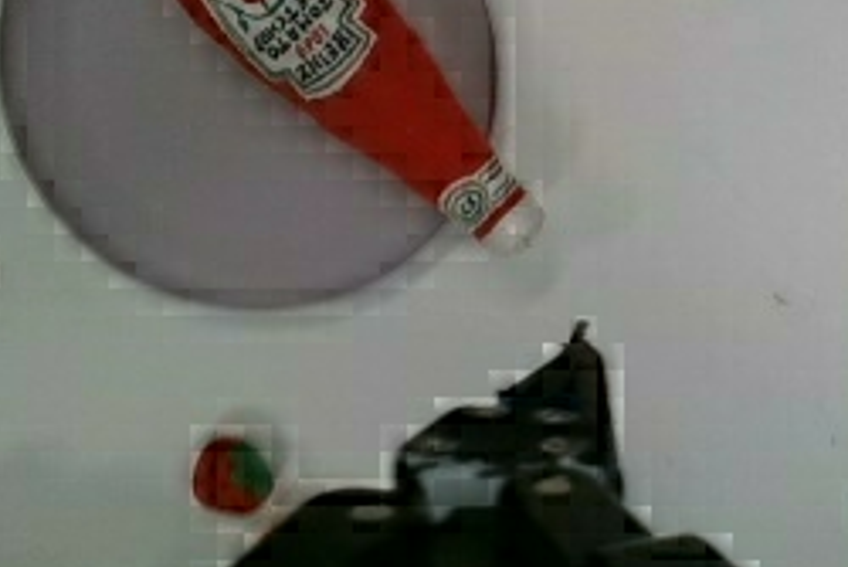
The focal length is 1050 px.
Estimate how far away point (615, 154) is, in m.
0.523
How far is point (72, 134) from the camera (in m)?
0.517
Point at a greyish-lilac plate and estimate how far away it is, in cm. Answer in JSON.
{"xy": [133, 171], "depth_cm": 51.8}
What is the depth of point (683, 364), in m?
0.516
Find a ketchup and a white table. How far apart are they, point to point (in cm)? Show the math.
Ketchup: pixel (351, 83), depth ≈ 46.6 cm
White table: pixel (829, 106), depth ≈ 52.5 cm
Offset in the image plane ≈ 22.9 cm
Depth offset = 52.5 - 46.6 = 5.9 cm
Distance = √(offset in the image plane² + depth offset²) = √(22.9² + 5.9²) = 23.6 cm
